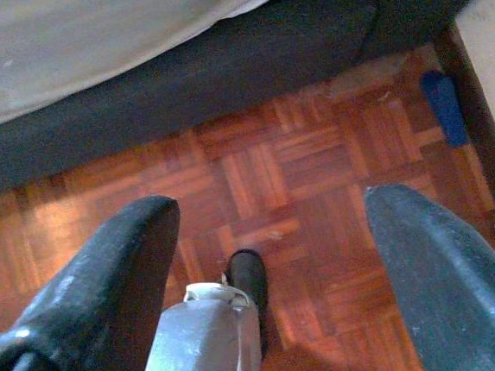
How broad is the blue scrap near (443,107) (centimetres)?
Close to 4.8 cm.

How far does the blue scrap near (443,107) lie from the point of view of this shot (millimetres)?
Depth: 661 mm.

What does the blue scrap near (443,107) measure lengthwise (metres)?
My estimate is 0.155 m.

